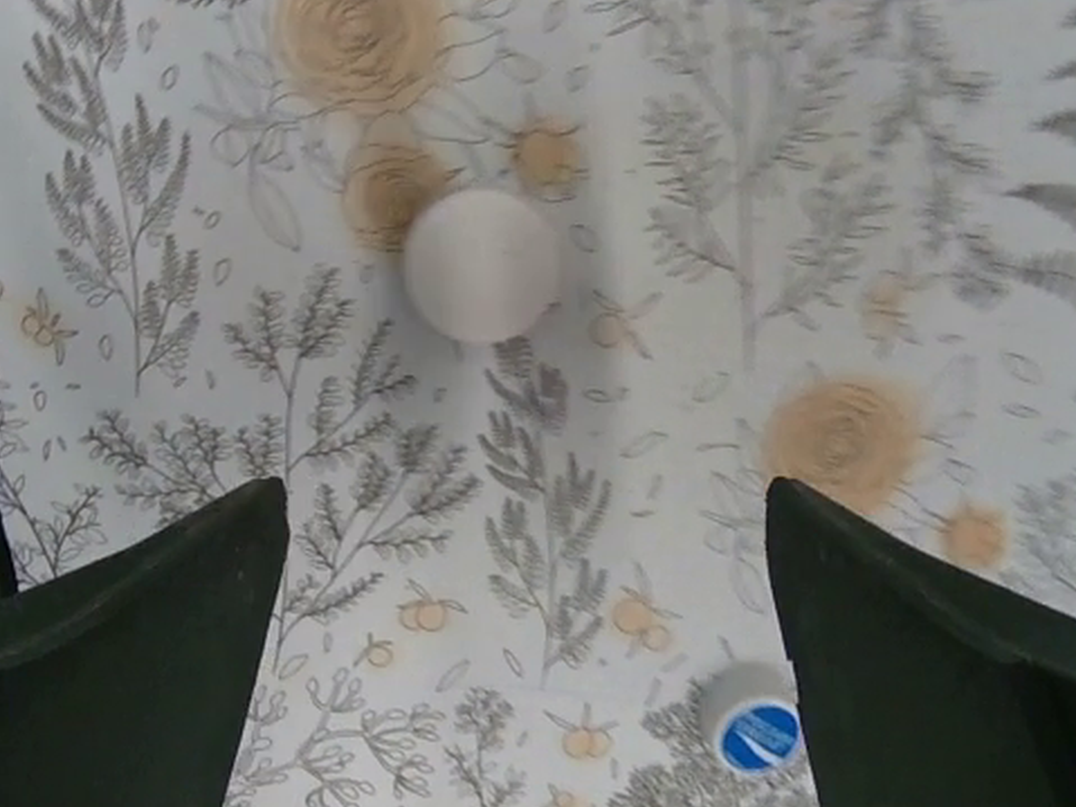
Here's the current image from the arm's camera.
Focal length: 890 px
The white cap seen at (x=481, y=257) width? In mm, please. Number only.
Answer: 40
Kindly provide the distance between the blue label seen at (x=762, y=736) and the white cap seen at (x=481, y=257). In mm, please. Number only.
Answer: 165
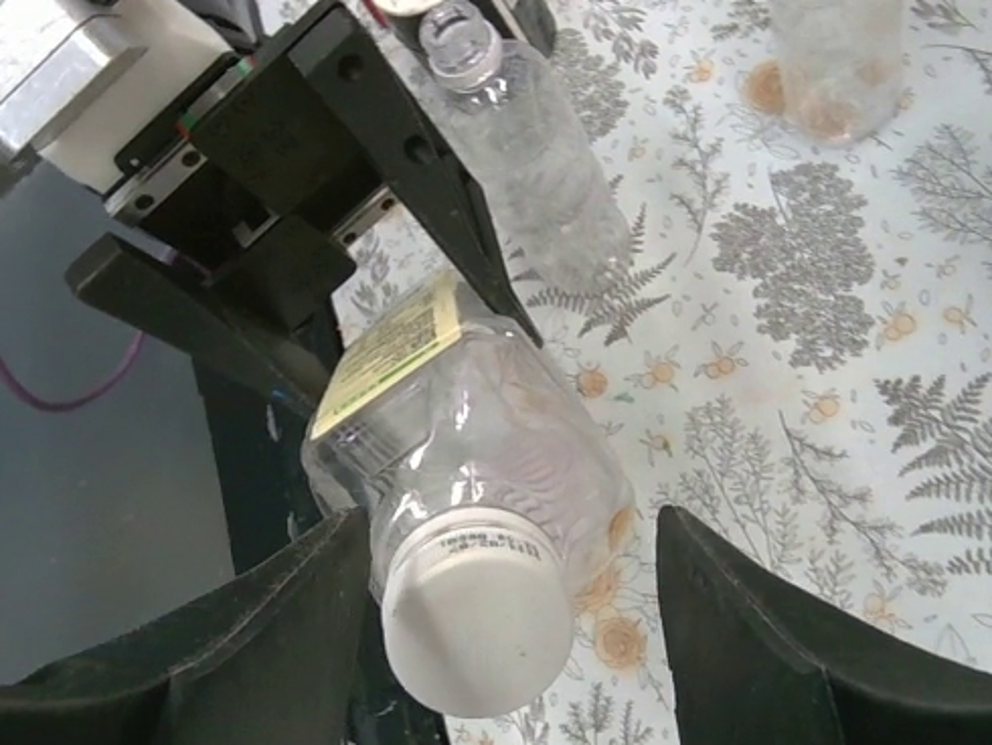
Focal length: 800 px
Kindly provide the distance between the white cap seen at (x=480, y=616) and the bottle seen at (x=515, y=132). In mm, please. Number only.
Answer: 267
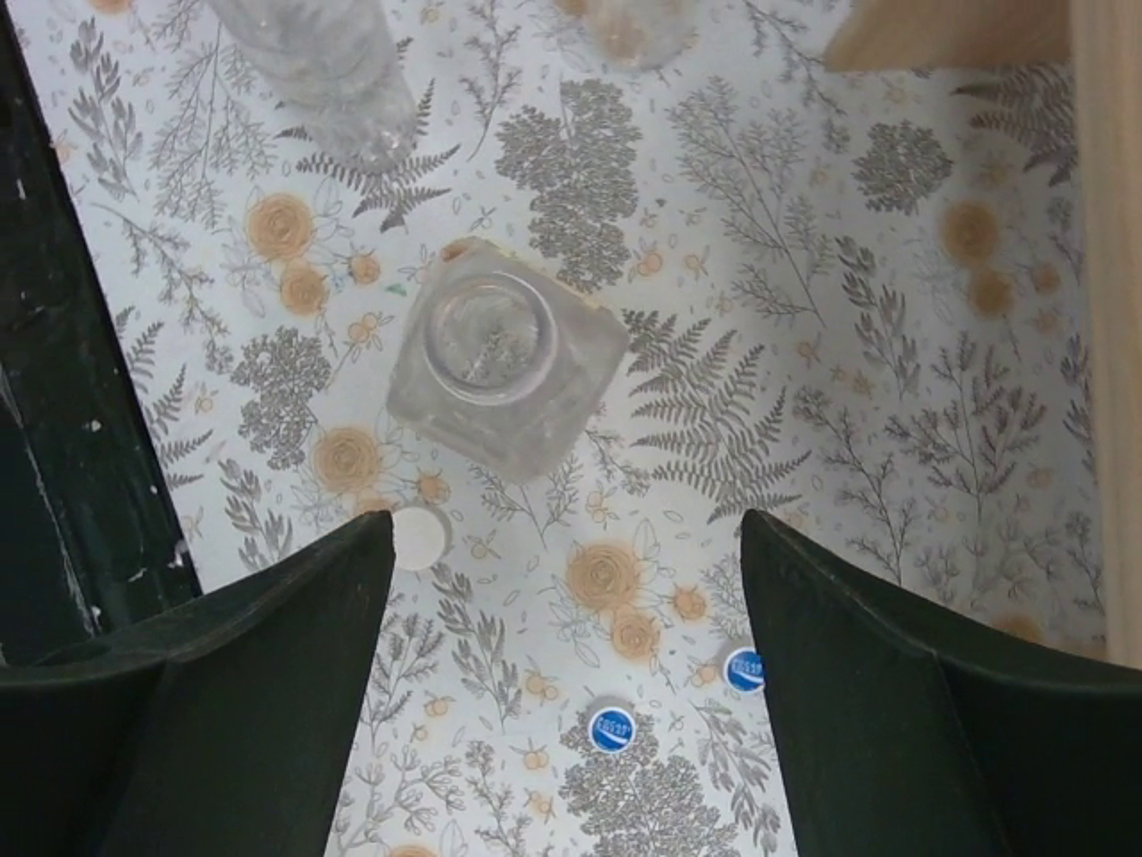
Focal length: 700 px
Kindly provide the distance between the blue label seen at (x=612, y=727) and the bottle seen at (x=323, y=52). In mm, please. Number only.
Answer: 382
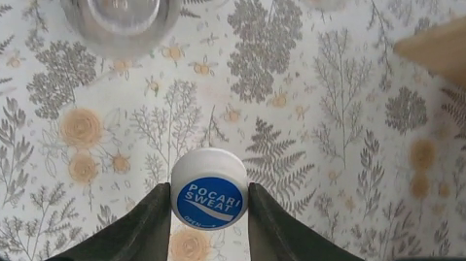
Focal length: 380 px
Kindly provide the distance between the white cap seen at (x=209, y=176) and the blue label seen at (x=209, y=202). In mm, please. Number only.
Answer: 11
